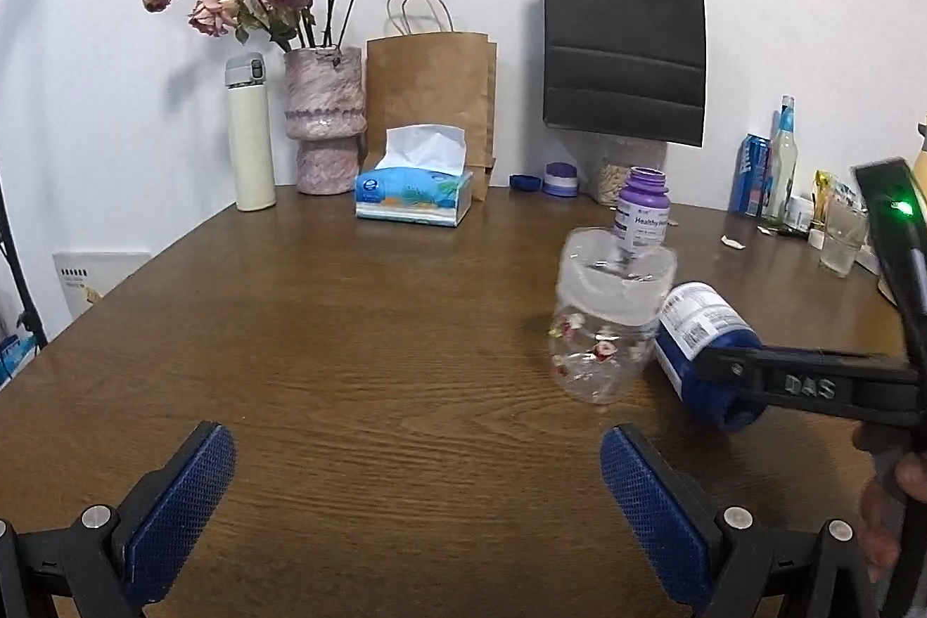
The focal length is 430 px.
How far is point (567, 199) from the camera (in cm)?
67.5
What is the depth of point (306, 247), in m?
0.477
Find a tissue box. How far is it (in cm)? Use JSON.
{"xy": [409, 195], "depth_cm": 51.9}
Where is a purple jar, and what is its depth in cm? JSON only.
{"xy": [643, 202], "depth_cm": 41.7}
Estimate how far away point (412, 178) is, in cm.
52.4
